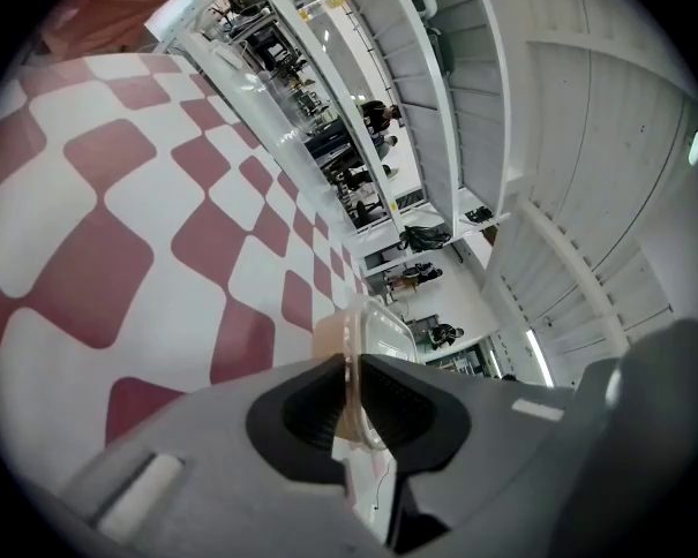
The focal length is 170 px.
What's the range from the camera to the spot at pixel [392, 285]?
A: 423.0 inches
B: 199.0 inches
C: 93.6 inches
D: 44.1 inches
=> B
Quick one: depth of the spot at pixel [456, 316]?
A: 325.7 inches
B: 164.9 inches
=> B
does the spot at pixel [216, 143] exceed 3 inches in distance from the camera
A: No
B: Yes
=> B
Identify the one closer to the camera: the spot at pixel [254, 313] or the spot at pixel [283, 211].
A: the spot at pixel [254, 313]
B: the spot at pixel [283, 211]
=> A
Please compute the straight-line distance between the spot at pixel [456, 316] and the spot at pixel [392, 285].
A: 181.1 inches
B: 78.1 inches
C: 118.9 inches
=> B
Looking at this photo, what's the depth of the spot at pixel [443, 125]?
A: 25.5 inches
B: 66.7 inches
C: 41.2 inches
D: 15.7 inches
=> A
